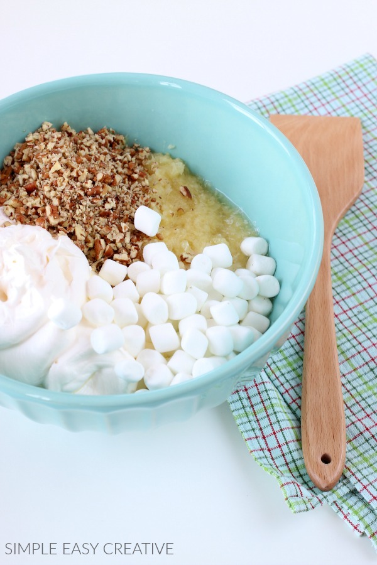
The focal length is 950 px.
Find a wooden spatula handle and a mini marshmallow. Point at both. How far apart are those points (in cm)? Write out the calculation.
Wooden spatula handle: at (322, 387), depth ≈ 59.7 cm
Mini marshmallow: at (64, 314), depth ≈ 52.9 cm
Difference in the image plane ≈ 16.0 cm
Depth difference = 59.7 - 52.9 = 6.8 cm
Straight-line distance = √(difference in the image plane² + depth difference²) = √(16.0² + 6.8²) = 17.4 cm
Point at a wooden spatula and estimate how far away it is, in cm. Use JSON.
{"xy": [320, 338], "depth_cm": 61.7}
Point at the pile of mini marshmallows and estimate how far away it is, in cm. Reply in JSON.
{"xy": [176, 308], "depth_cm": 57.8}
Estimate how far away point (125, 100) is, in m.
0.66
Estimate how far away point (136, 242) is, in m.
0.63
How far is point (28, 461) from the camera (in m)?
0.58
